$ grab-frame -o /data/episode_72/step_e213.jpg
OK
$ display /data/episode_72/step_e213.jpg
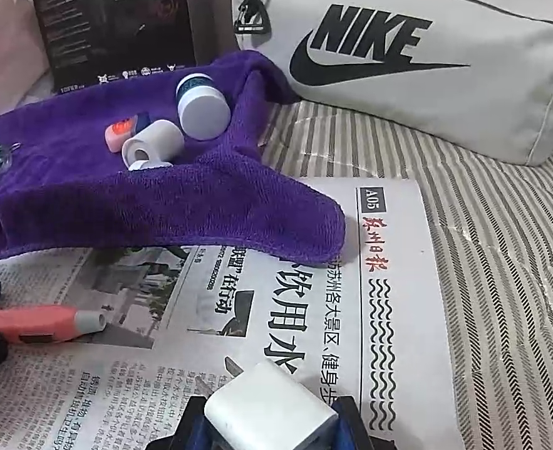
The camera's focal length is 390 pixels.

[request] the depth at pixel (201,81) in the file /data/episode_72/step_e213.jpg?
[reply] approx. 28.6 centimetres
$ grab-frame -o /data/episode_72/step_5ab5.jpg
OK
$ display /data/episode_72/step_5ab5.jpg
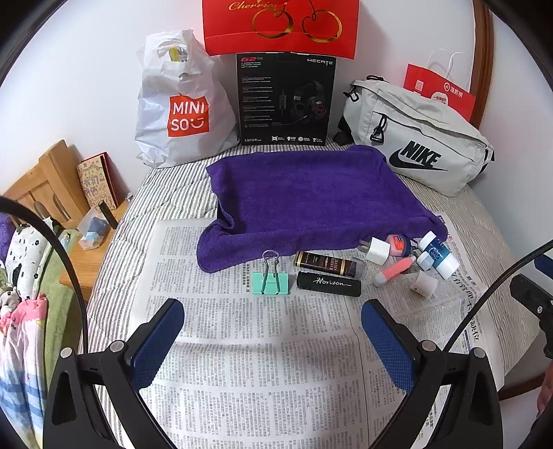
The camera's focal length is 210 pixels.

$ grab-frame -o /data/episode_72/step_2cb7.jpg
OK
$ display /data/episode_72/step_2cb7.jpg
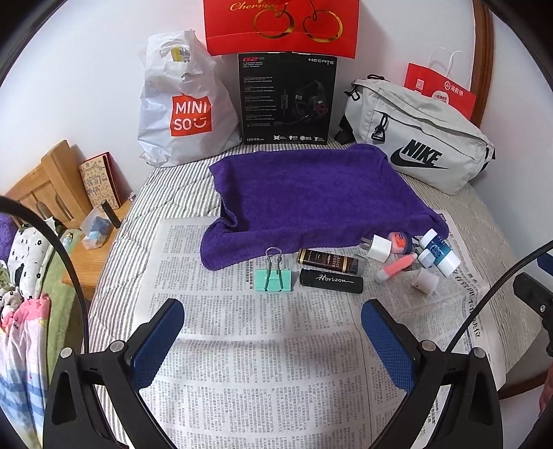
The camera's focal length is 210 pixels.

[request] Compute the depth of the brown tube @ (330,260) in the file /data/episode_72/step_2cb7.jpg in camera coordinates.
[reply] approx. 26.1 centimetres
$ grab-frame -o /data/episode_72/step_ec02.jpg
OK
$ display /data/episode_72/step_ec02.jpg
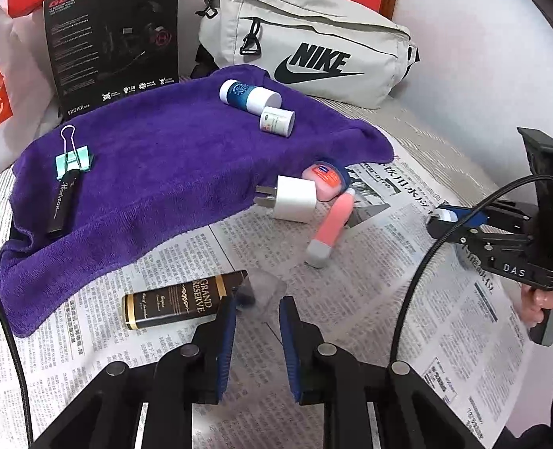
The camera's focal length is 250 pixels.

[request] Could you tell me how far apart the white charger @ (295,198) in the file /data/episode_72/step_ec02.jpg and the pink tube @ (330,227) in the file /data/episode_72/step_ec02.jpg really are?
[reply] approx. 3.3 centimetres
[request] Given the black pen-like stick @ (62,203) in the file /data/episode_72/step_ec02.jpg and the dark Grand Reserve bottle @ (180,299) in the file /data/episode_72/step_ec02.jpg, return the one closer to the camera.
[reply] the dark Grand Reserve bottle
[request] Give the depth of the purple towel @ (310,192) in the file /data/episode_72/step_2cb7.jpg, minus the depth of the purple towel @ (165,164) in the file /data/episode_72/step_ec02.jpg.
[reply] 15.3 centimetres
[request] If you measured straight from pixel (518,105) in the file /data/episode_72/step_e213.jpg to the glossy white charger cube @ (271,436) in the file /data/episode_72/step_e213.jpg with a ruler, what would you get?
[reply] approx. 26.5 centimetres
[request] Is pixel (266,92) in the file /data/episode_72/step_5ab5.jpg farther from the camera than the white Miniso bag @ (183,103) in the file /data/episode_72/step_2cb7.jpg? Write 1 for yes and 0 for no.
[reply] 1
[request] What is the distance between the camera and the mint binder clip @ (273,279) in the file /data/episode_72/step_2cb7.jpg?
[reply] approx. 24.6 centimetres
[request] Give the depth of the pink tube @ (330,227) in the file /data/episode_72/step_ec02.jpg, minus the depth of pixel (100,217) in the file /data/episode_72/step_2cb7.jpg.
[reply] -35.3 centimetres
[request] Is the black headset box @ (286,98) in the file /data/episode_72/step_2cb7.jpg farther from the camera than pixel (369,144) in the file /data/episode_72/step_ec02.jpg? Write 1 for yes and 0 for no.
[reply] 1
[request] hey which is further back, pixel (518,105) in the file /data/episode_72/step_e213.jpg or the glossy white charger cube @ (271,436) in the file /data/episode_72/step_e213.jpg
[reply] pixel (518,105) in the file /data/episode_72/step_e213.jpg
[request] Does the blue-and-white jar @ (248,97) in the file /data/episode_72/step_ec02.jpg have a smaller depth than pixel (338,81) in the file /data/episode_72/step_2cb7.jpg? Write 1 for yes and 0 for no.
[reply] 1
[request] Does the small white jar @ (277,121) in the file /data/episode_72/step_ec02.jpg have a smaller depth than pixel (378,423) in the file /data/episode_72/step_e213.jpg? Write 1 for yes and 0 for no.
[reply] 0
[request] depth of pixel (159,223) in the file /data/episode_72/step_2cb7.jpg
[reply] approx. 31.6 centimetres
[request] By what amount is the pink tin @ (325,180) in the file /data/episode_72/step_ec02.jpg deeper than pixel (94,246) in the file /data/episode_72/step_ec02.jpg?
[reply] approx. 7.8 centimetres
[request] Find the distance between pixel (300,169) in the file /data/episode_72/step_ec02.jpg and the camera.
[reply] approx. 20.2 centimetres
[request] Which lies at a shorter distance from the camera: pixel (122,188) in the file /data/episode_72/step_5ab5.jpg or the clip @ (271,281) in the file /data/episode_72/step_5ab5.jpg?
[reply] the clip @ (271,281) in the file /data/episode_72/step_5ab5.jpg
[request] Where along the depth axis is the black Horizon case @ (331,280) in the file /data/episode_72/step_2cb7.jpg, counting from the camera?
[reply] approx. 24.4 centimetres
